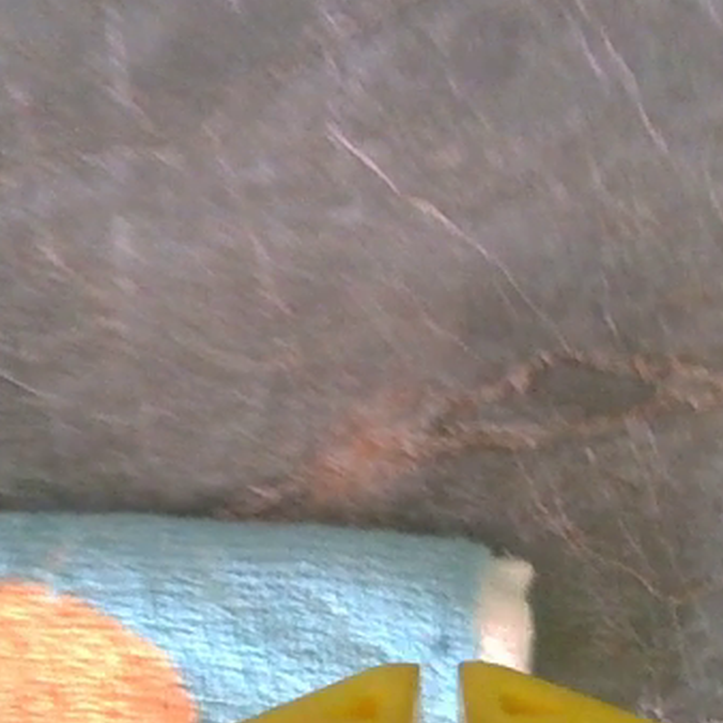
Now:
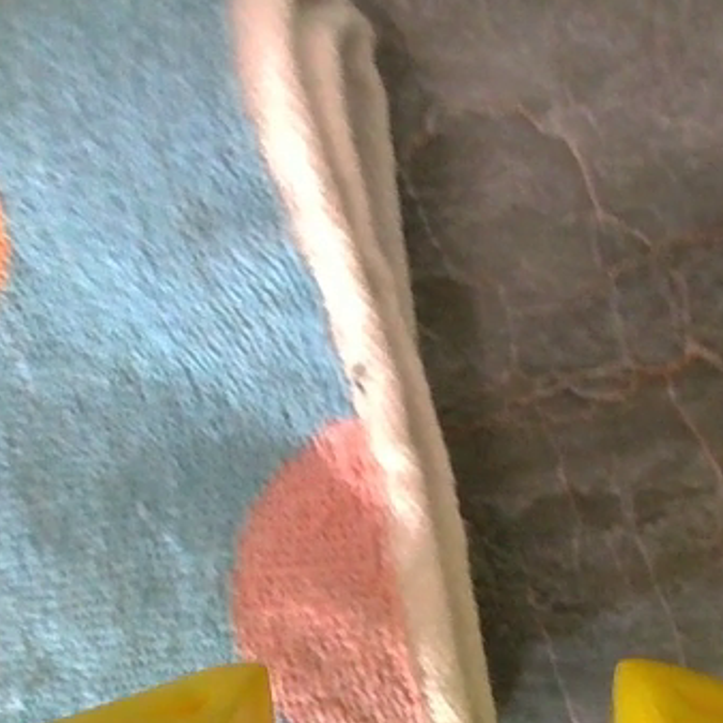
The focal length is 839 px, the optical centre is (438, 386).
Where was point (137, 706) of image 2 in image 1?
on the gripper
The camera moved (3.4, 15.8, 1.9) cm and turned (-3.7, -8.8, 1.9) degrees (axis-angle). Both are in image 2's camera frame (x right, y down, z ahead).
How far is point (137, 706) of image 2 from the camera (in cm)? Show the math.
Same point in image 1: it moves with the camera, so can't triangulate
Depth by eye ≈ 7.9 cm
